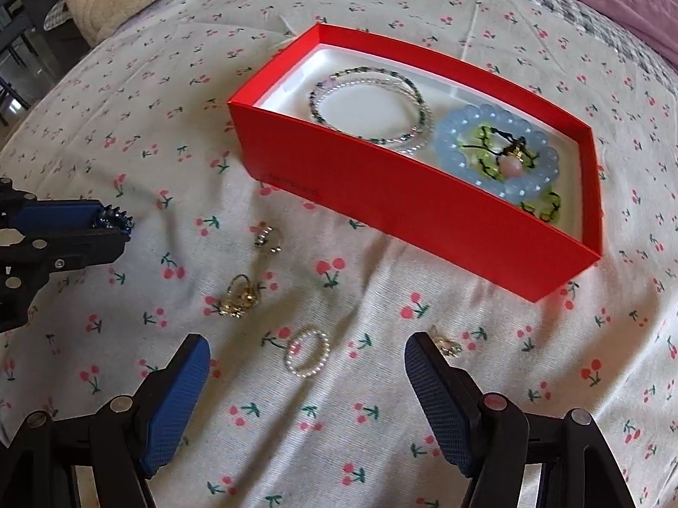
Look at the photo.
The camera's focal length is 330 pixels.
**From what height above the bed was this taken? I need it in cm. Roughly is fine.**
It's 15 cm up.

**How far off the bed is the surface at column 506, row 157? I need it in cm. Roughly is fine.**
It's 4 cm up.

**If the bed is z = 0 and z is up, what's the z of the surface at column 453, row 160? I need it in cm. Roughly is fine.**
It's 4 cm up.

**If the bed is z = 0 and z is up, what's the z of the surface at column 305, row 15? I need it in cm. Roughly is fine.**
It's 2 cm up.

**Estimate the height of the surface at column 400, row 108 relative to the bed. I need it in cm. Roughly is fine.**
Its height is 3 cm.

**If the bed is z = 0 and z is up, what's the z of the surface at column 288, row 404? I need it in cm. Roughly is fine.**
Its height is 0 cm.

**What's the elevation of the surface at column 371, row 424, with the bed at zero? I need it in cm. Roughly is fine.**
Its height is 0 cm.

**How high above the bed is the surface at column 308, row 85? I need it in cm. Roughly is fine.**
It's 4 cm up.

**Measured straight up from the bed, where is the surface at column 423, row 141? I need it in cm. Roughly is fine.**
It's 4 cm up.

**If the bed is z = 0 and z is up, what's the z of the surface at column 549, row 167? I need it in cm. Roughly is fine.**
It's 4 cm up.

